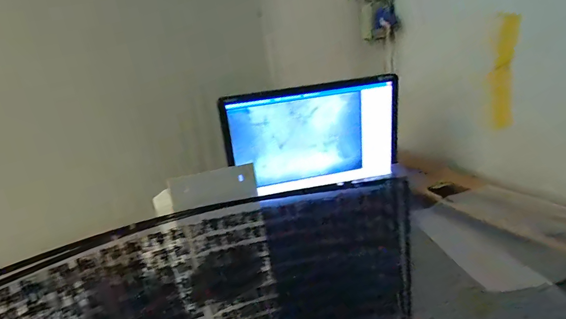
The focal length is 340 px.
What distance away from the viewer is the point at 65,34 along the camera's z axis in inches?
22.02

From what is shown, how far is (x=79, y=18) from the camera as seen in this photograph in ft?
1.850

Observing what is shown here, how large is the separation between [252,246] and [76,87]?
448mm

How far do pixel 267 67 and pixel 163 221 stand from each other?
95.8 cm

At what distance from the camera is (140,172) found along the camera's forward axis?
1.964 ft

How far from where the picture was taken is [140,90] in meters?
0.591

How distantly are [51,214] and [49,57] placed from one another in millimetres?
257

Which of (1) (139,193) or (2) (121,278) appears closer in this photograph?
(2) (121,278)

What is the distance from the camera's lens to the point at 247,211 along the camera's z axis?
31.6 centimetres

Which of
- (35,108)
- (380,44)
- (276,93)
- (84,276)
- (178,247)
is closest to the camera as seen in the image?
(84,276)

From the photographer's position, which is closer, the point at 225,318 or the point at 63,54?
the point at 225,318

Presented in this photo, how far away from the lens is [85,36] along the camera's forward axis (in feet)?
1.864

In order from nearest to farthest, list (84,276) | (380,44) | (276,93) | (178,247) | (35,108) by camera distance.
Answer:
(84,276)
(178,247)
(35,108)
(276,93)
(380,44)

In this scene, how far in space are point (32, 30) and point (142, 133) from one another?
227 millimetres

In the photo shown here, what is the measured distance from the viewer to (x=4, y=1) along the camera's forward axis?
527mm

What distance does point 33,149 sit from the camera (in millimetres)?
562

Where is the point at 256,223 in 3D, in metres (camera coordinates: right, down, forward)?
(-0.025, 0.061, 0.322)

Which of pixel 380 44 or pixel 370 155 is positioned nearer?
pixel 370 155

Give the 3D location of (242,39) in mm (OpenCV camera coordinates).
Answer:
(-143, -420, 1199)

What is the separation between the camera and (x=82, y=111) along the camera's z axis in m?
0.577

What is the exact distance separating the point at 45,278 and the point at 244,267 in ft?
0.525

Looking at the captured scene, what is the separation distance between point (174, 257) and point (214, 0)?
112.2cm

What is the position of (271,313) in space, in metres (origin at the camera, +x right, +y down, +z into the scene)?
(-0.012, 0.156, 0.349)
